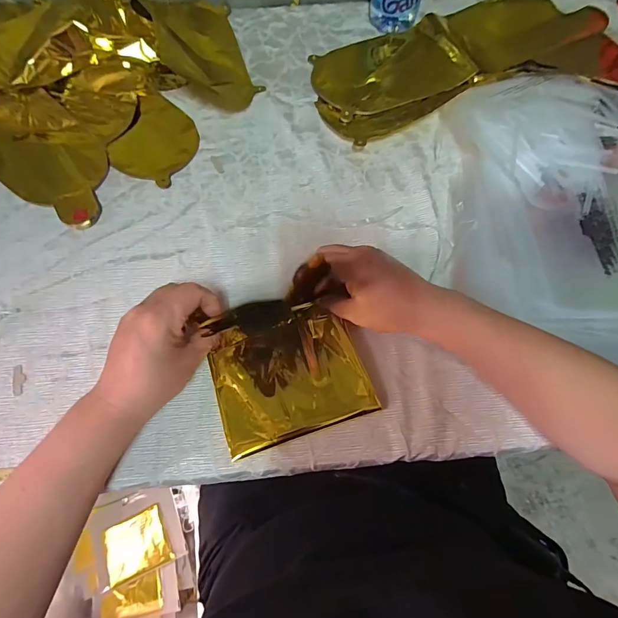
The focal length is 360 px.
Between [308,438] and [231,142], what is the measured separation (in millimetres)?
351

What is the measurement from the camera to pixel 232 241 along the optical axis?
1.256 ft

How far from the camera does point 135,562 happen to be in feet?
2.49

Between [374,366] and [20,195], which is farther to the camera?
[20,195]

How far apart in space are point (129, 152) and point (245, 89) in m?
0.16

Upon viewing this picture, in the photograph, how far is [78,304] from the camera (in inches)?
13.59

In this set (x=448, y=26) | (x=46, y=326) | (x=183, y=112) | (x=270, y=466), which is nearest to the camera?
(x=270, y=466)

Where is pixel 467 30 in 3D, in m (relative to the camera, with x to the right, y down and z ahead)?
(0.213, -0.375, 0.496)

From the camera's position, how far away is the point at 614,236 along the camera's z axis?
0.38 metres

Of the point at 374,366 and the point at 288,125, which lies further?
the point at 288,125

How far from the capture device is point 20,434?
0.957 ft

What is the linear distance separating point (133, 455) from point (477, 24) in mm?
668

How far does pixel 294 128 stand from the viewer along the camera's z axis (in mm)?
440

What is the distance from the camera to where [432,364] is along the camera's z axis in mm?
336

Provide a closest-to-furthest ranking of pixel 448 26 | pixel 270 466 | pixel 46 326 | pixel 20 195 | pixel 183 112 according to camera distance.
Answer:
pixel 270 466
pixel 46 326
pixel 20 195
pixel 183 112
pixel 448 26

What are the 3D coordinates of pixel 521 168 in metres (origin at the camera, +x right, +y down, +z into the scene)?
(0.228, -0.150, 0.392)

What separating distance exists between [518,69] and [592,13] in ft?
0.53

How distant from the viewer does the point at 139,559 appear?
0.76m

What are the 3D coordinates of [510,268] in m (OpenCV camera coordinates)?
(0.195, -0.039, 0.350)

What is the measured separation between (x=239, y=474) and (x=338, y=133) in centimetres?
39.4

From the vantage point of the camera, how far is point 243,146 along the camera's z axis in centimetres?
43.3

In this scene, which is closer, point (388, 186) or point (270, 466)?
point (270, 466)

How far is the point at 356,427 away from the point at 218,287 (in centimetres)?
18.8
